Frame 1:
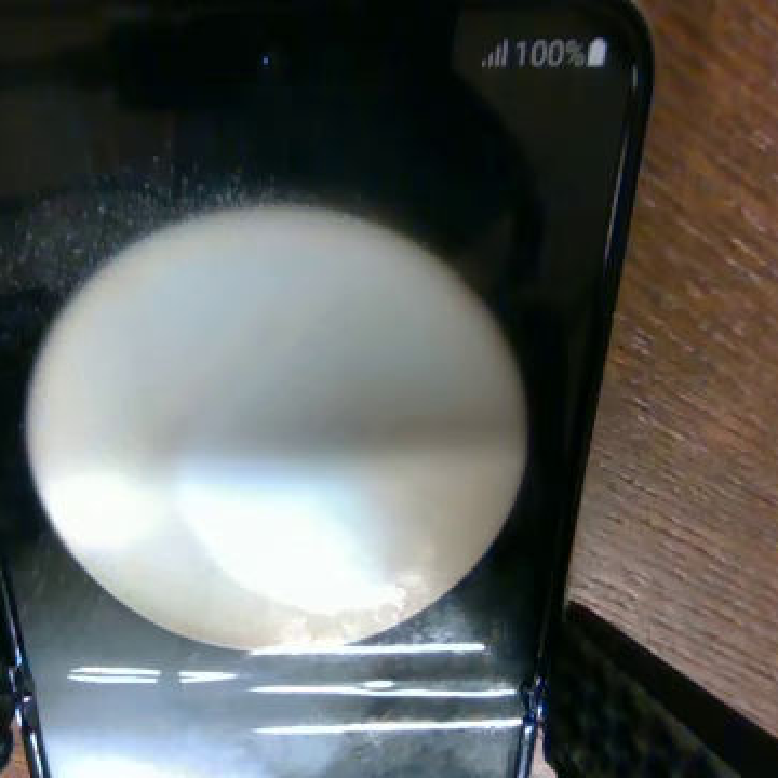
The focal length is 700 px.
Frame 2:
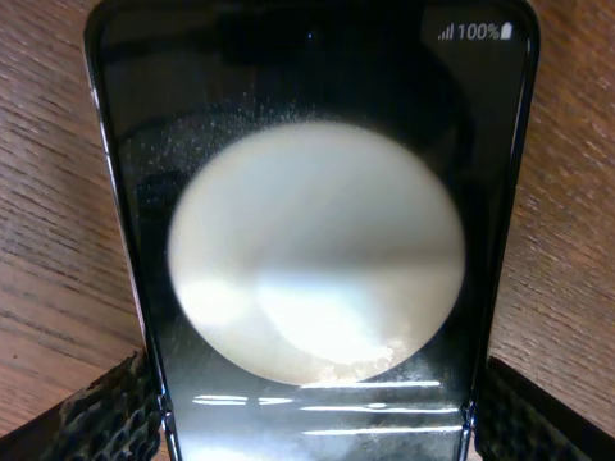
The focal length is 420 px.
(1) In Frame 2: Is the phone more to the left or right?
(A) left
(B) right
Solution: (A)
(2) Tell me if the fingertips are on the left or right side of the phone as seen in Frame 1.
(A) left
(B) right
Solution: (B)
